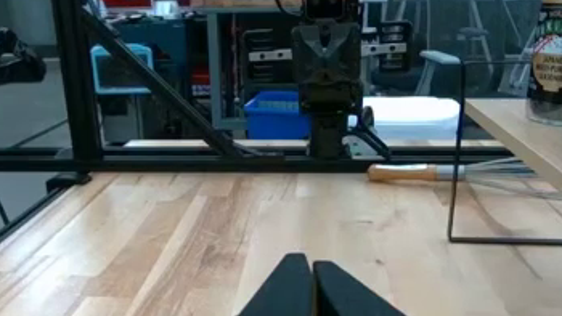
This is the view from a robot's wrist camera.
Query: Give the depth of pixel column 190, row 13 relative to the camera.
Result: Approximately 2.643 m.
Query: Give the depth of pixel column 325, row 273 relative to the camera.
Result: Approximately 0.096 m.
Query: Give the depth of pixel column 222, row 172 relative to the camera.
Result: Approximately 0.764 m.
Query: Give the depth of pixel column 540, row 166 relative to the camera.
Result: Approximately 0.327 m.
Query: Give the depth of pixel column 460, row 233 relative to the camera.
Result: Approximately 0.556 m.
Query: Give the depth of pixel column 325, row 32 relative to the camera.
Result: Approximately 0.577 m.
